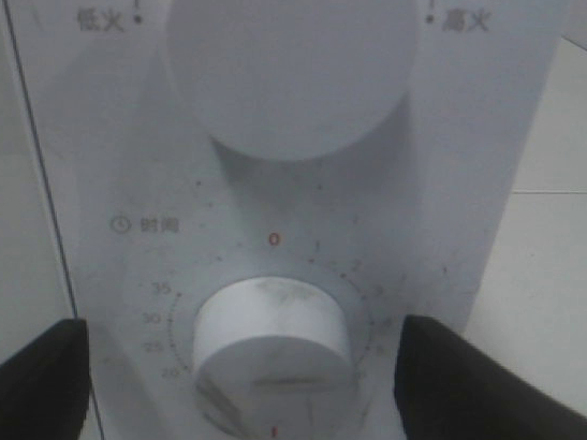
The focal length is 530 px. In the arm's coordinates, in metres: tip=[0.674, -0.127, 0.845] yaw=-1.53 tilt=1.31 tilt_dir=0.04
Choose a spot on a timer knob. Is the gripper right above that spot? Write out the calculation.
Timer knob: pixel (270, 349)
Going straight down, the gripper lands at: (244, 356)
Error right in the image ≈ 0.005 m
Error up in the image ≈ -0.006 m
Image right, in the arm's axes = (cos(yaw), sin(yaw)) = (cos(-1.53), sin(-1.53)) = (0.041, -0.999)
Image up, in the arm's axes = (-sin(yaw), cos(yaw)) = (0.999, 0.041)
Move = error right × image right + error up × image up = 0.005 × (0.041, -0.999) + (-0.006) × (0.999, 0.041) = (-0.006, -0.005) m
Target = tip + move = (0.674, -0.127) + (-0.006, -0.005) = (0.668, -0.132) m
Distance to move = √((-0.006)² + (-0.005)²) = 0.008 m
Lined up (within 0.02 m)? 0.008 < 0.02, so yes
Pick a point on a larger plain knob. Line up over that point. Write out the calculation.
Larger plain knob: pixel (293, 59)
Going straight down, the gripper lands at: (244, 356)
Error right in the image ≈ 0.004 m
Error up in the image ≈ -0.004 m
Image right, in the arm's axes = (cos(yaw), sin(yaw)) = (cos(-1.53), sin(-1.53)) = (0.041, -0.999)
Image up, in the arm's axes = (-sin(yaw), cos(yaw)) = (0.999, 0.041)
Move = error right × image right + error up × image up = 0.004 × (0.041, -0.999) + (-0.004) × (0.999, 0.041) = (-0.004, -0.004) m
Target = tip + move = (0.674, -0.127) + (-0.004, -0.004) = (0.670, -0.131) m
Distance to move = √((-0.004)² + (-0.004)²) = 0.006 m
Lined up already (within 0.02 m)? 0.006 < 0.02, so yes
